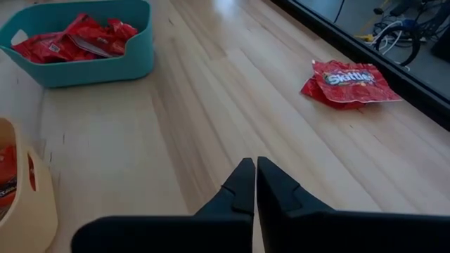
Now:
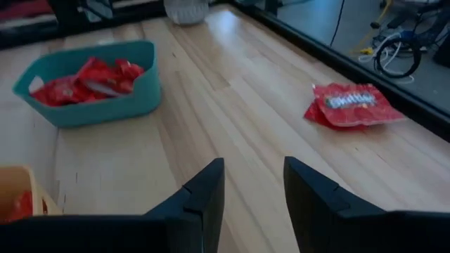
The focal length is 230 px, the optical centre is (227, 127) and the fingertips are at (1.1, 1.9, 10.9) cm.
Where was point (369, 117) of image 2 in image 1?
[366, 97]
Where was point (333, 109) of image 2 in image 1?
[331, 86]
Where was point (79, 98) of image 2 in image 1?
[67, 56]
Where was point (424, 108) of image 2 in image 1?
[421, 91]
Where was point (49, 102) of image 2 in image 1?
[34, 58]
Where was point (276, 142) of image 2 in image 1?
[272, 116]
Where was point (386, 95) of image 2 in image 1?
[385, 75]
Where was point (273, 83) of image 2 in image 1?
[273, 57]
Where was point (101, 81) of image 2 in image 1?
[91, 40]
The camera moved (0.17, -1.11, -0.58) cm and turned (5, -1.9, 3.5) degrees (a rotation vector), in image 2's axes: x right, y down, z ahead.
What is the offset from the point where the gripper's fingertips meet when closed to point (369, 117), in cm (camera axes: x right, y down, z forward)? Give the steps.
Same point in image 1: (366, 97)
Lens distortion: small
With the camera's turn undone = (366, 97) rotated by (-5, 1.9, -3.5) degrees = (374, 108)
Shift in y = 108 - 117 = -9 px, too small to triangulate
Depth ≈ 25.4 cm
Right of the camera ≈ 15.9 cm
Down from the camera ≈ -1.1 cm
Offset = (right, down, depth) - fingertips = (15.9, -1.1, 25.4) - (1.1, 1.9, 10.9) = (14.8, -3.0, 14.5) cm
If I closed now, would that point be between the fingertips? no
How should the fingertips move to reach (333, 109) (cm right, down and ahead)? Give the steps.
Same point in image 1: (331, 86)
Lens distortion: small
With the camera's turn undone = (331, 86) rotated by (-5, 1.9, -3.5) degrees = (337, 99)
Shift in y = 99 - 109 = -10 px
Pixels from centre = 99 - 127 = -28 px
Depth = (focal length × move down - pixels from centre × move ahead) / shift = (230 × (-1.11) - (-28) × (-0.58)) / (-10) = (-255.3 - 16.24) / (-10) = -271.54 / (-10) = 27.2 cm
Right of the camera = (x - centre x) × depth / focal length = (333 - 227) × 27.2 / 230 = 12.5 cm
Down from the camera = (y - centre y) × depth / focal length = (109 - 127) × 27.2 / 230 = -2.1 cm
Offset = (right, down, depth) - fingertips = (12.5, -2.1, 27.2) - (1.1, 1.9, 10.9) = (11.4, -4.0, 16.3) cm
If I closed now, would that point be between the fingertips? no
